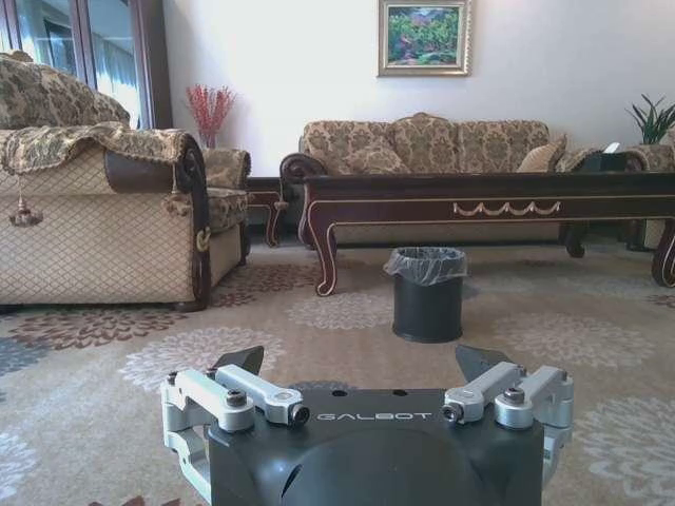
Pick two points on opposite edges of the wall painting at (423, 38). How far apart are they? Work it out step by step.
True span ≈ 78.2 cm
Edges: (379, 38), (470, 38)
Apparent span = 470 - 379 = 91 px
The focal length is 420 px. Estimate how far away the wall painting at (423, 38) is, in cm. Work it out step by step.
Distance from the camera = focal length * true span / apparent span = 420 * 78.2 / 91 = 360.9 cm
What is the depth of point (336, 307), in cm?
162.4
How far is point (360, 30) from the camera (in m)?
3.486
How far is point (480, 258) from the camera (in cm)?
251.6
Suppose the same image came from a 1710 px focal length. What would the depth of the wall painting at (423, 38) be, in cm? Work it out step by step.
Distance from the camera = focal length * true span / apparent span = 1710 * 78.2 / 91 = 1469.5 cm
